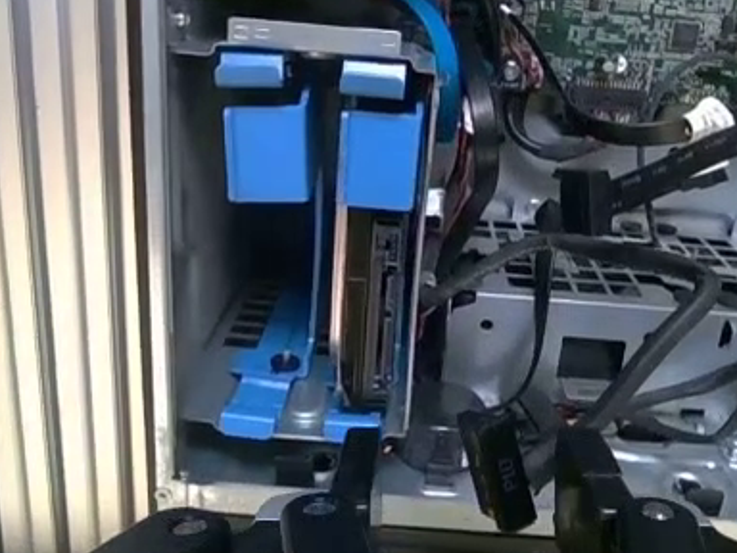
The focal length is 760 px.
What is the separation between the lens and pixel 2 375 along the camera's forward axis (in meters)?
0.41

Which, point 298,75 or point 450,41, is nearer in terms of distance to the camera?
point 298,75

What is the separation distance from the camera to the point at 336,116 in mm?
214

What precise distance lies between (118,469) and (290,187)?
0.951 ft

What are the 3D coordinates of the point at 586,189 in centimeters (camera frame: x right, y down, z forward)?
(4.7, -1.9, 16.0)

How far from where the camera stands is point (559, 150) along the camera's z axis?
0.32 metres

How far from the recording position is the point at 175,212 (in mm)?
219

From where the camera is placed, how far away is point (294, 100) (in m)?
0.20

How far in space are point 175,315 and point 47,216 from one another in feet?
0.60

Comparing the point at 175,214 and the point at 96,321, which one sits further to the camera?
the point at 96,321

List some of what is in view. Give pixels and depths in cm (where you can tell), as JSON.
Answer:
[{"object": "disk", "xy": [373, 310], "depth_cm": 22.3}, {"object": "black wire plug", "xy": [499, 469]}]

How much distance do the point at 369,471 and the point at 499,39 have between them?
0.16 m

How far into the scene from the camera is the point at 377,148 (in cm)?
19.8

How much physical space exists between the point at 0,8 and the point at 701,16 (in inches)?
12.14

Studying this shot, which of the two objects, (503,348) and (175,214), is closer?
(175,214)

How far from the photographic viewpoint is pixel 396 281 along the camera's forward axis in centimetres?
21.9

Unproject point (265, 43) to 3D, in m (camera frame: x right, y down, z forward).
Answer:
(-0.026, -0.059, 0.190)

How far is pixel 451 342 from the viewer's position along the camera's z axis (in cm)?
28.3
